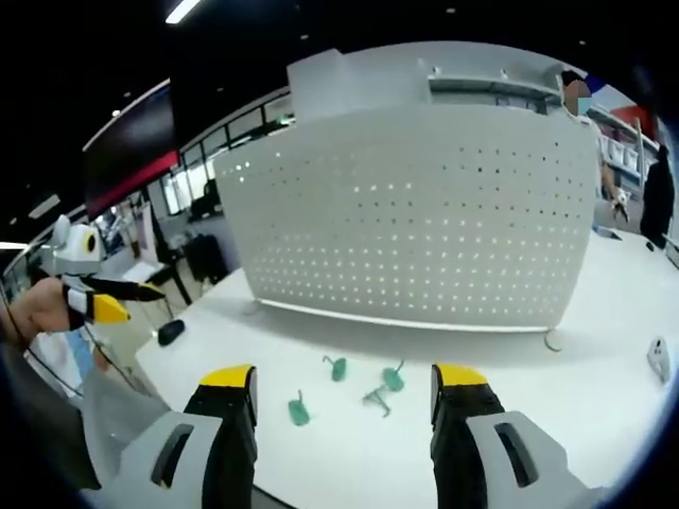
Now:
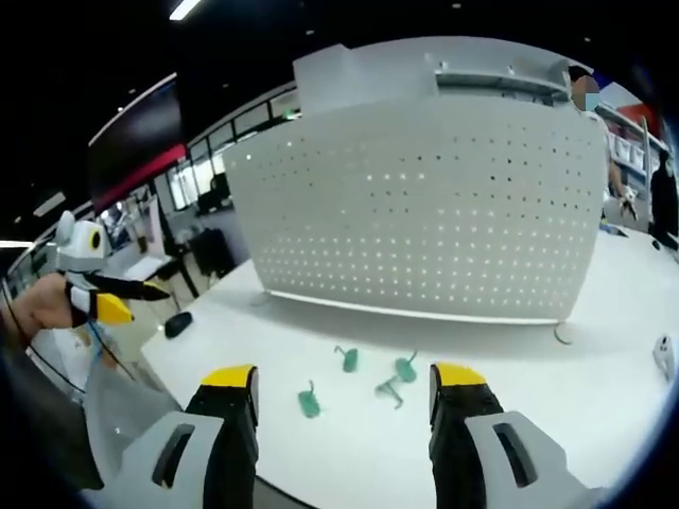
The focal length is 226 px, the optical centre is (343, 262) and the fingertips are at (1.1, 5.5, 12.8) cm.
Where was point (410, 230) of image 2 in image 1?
[397, 240]
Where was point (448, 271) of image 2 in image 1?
[435, 281]
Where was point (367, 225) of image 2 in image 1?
[356, 235]
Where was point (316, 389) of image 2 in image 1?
[305, 399]
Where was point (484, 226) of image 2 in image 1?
[472, 236]
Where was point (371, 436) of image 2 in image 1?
[360, 443]
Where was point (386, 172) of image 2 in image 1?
[376, 182]
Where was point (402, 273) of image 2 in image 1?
[390, 283]
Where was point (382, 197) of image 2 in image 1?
[371, 207]
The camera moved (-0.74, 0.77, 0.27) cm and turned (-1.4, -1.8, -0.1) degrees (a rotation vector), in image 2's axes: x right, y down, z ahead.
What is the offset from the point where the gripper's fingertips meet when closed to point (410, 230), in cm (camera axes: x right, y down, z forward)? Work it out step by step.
Same point in image 1: (397, 240)
Lens distortion: small
Without the rotation = (397, 240) rotated by (1.4, 1.8, 0.1) degrees = (405, 234)
Parallax in x = 405 - 410 = -5 px, too small to triangulate
Depth ≈ 33.2 cm
Right of the camera ≈ 10.1 cm
Down from the camera ≈ -4.8 cm
Offset = (right, down, depth) - fingertips = (10.1, -4.8, 33.2) - (1.1, 5.5, 12.8) = (9.0, -10.3, 20.4) cm
Between the fingers? no
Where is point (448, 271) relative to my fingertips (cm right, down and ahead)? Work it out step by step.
Same point in image 1: (435, 281)
Lens distortion: small
Without the rotation = (435, 281) rotated by (1.4, 1.8, 0.1) degrees = (443, 276)
Parallax in x = 443 - 448 = -5 px, too small to triangulate
Depth ≈ 33.8 cm
Right of the camera ≈ 16.9 cm
Down from the camera ≈ 1.6 cm
Offset = (right, down, depth) - fingertips = (16.9, 1.6, 33.8) - (1.1, 5.5, 12.8) = (15.8, -3.9, 21.0) cm
Between the fingers? no
